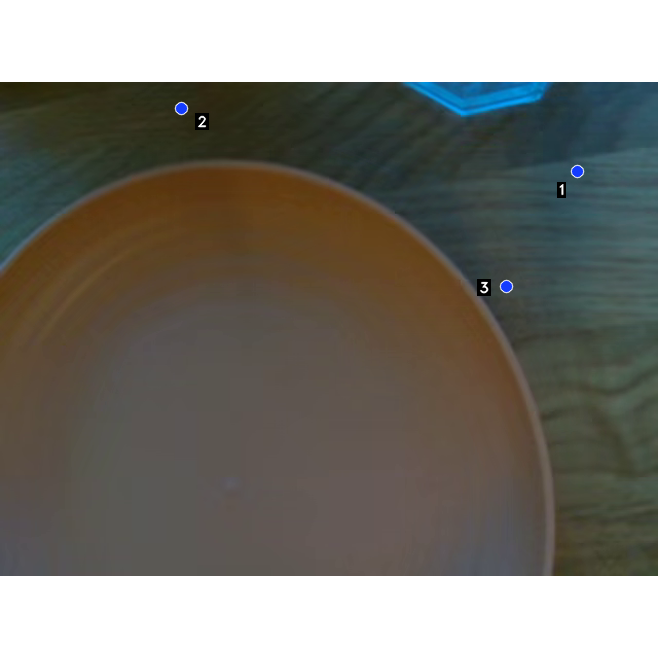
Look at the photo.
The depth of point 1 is 19.3 cm.
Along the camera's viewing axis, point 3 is 19.4 cm out.
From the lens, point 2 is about 21.8 cm away.
